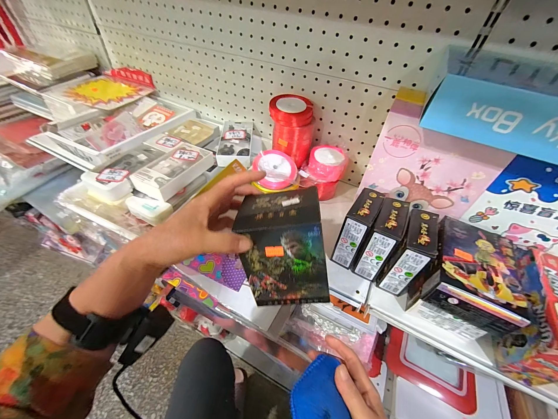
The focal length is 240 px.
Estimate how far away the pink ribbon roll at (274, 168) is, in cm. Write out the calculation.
Endpoints: (251, 169), (297, 169)
Actual span ≈ 9.0 cm
Apparent span = 297 − 251 = 46 px
Depth = focal length × actual span ÷ apparent span = 240 × 9.0 ÷ 46 = 47.0 cm
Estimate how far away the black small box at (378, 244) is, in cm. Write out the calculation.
Endpoints: (402, 201), (368, 280)
Actual span ≈ 13.5 cm
Apparent span = √((402 − 368)² + (280 − 201)²) = 86 px
Depth = focal length × actual span ÷ apparent span = 240 × 13.5 ÷ 86 = 37.7 cm
